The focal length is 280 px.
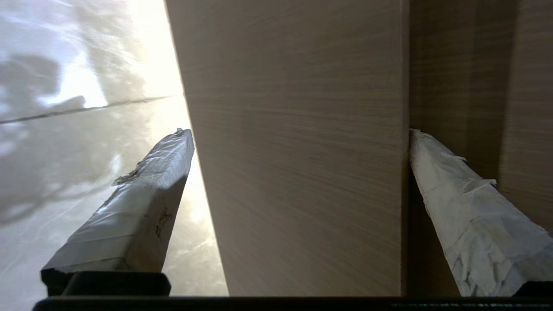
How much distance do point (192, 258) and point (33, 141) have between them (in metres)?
0.350

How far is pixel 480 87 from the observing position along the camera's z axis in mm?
93

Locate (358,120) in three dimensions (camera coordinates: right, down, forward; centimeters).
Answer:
(3.7, -1.7, 12.9)

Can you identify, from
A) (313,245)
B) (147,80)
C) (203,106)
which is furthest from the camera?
(147,80)

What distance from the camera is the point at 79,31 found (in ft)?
1.391

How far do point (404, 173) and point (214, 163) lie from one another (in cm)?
21.6

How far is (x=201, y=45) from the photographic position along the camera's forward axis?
0.244m

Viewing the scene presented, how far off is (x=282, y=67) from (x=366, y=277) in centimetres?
12.8

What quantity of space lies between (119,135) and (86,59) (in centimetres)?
12.7

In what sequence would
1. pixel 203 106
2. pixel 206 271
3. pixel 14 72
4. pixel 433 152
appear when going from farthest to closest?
pixel 206 271 → pixel 14 72 → pixel 203 106 → pixel 433 152

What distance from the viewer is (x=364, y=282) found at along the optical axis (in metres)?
0.159

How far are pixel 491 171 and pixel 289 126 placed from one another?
104mm

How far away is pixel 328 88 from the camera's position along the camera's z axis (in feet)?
0.452

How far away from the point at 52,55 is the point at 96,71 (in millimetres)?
57

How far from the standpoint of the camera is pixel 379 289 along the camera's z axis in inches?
5.95

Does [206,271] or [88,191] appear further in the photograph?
[206,271]

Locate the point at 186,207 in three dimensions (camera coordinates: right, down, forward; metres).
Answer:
(-0.185, 0.102, 0.569)

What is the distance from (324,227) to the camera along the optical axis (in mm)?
174

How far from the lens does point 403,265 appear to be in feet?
0.446

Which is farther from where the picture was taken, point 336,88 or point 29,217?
point 29,217

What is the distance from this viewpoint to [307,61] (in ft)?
0.473

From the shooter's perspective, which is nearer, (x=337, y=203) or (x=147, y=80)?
(x=337, y=203)

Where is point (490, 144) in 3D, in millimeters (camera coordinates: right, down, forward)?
(74, -4, 96)
